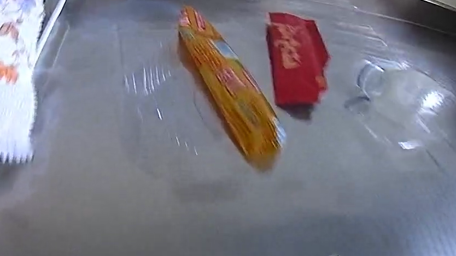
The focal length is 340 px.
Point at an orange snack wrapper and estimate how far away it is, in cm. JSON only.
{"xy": [231, 93], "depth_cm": 24.0}
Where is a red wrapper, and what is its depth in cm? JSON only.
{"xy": [297, 60], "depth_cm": 28.1}
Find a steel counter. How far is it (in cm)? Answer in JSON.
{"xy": [206, 230], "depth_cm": 19.9}
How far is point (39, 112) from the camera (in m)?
0.24
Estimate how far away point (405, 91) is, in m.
0.31
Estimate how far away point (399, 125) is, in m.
0.27
